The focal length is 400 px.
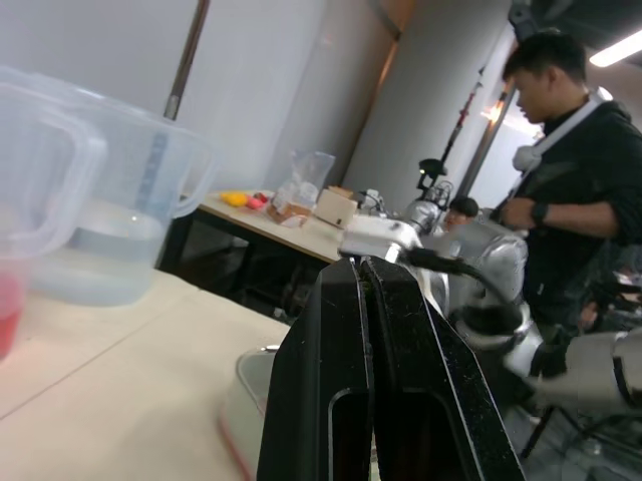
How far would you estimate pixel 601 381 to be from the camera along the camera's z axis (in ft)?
1.08

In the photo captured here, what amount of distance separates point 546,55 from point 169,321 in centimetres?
112.6

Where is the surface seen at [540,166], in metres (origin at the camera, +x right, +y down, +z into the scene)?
(0.601, -0.201, 1.090)

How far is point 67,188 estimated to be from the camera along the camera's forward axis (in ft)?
1.02

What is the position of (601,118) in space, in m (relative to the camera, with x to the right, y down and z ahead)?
(0.720, -0.312, 1.016)

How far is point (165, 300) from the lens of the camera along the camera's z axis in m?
0.61

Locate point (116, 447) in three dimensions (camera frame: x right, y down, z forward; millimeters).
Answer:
(-173, 175, 328)

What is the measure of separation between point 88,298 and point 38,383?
0.16m

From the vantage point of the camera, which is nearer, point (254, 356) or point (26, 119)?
point (26, 119)

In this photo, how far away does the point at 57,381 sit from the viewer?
1.225ft

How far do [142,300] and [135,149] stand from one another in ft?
0.75

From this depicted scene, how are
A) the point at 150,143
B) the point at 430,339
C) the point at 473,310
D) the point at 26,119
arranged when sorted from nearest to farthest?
the point at 430,339, the point at 26,119, the point at 473,310, the point at 150,143

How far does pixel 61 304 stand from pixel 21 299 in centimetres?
13.6

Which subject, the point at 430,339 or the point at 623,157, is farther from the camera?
the point at 623,157

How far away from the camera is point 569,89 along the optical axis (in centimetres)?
104.4

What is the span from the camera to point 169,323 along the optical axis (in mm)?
551

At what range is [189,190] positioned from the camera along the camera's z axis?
642 mm

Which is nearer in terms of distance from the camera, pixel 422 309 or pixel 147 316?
pixel 422 309

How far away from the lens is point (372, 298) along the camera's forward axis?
0.241ft

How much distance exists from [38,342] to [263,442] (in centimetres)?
46.5

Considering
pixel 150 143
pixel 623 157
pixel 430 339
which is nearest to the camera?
pixel 430 339

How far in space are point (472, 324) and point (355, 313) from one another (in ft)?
1.15

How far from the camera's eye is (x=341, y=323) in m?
0.07
